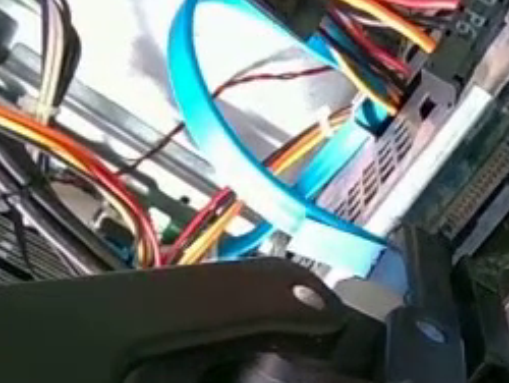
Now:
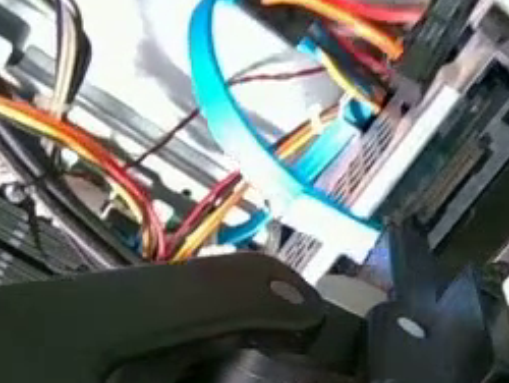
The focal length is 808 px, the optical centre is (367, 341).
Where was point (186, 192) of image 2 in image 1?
[185, 200]
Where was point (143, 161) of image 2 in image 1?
[138, 167]
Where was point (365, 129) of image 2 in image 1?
[380, 133]
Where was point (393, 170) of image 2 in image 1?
[417, 178]
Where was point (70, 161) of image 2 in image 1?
[58, 168]
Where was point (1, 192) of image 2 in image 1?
out of view
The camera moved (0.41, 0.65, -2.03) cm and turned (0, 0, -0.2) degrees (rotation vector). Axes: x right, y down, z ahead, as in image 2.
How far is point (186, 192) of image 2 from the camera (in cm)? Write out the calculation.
Match in image 1: (185, 200)
Lens distortion: small
With the camera's turn undone = (185, 200) rotated by (0, 0, 0.2) degrees = (185, 199)
Disparity in y = 199 - 192 = 7 px, too small to triangulate
Depth by eye ≈ 33.5 cm
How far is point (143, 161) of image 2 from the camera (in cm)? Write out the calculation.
Match in image 1: (138, 167)
Lens distortion: small
With the camera's turn undone = (138, 167) rotated by (0, 0, 0.2) degrees = (139, 166)
Disparity in y = 166 - 161 = 5 px, too small to triangulate
Depth by eye ≈ 32.9 cm
